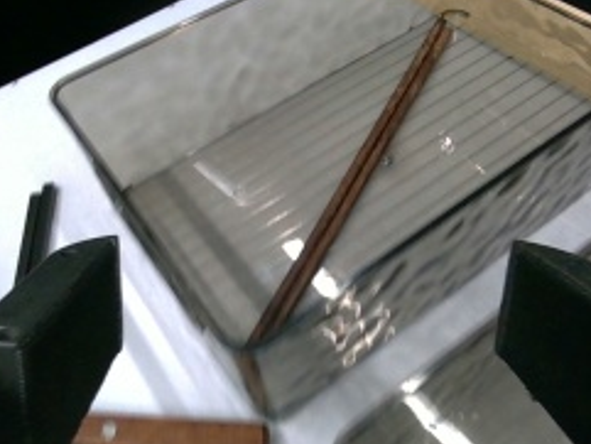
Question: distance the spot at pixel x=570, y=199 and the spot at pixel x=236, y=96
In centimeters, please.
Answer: About 17.4 centimeters.

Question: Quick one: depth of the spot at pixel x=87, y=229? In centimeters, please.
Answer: About 27.3 centimeters.

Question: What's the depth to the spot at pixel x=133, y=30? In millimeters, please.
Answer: About 375 millimeters.

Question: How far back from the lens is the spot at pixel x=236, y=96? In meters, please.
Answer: About 0.294 meters.

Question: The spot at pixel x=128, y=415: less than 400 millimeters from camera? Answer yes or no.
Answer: Yes.

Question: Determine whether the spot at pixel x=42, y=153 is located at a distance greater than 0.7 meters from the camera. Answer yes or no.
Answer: No.

